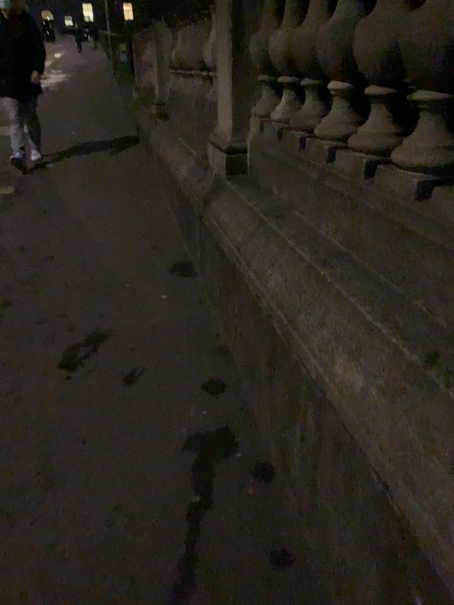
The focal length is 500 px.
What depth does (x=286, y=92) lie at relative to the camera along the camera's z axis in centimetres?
205

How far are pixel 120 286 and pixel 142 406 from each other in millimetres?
1071

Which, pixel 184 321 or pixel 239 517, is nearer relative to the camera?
pixel 239 517

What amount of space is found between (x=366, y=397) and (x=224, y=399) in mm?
1047

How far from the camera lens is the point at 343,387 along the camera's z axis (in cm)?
107

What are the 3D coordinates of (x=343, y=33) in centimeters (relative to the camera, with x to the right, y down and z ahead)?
(33, -75, 144)

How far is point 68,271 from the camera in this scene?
3094 millimetres

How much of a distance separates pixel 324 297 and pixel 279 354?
280 mm

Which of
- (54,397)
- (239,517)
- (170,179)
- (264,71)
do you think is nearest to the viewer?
(239,517)

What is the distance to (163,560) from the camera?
4.58 feet

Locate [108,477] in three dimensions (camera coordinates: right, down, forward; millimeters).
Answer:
(-390, 603, 1666)

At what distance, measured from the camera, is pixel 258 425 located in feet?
5.86

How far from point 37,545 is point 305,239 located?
1218 mm

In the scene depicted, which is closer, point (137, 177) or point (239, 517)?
point (239, 517)

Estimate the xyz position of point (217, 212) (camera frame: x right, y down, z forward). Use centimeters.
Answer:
(-4, -38, 230)

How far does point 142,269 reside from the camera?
307cm

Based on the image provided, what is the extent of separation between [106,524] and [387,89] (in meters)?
1.48

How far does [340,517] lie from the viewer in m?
1.12

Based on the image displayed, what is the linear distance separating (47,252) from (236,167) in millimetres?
1637

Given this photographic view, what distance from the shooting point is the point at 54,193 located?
14.9 feet

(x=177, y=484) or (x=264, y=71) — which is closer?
(x=177, y=484)

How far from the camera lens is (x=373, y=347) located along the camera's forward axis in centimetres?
106

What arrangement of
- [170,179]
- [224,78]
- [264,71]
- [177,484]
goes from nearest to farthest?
[177,484]
[264,71]
[224,78]
[170,179]
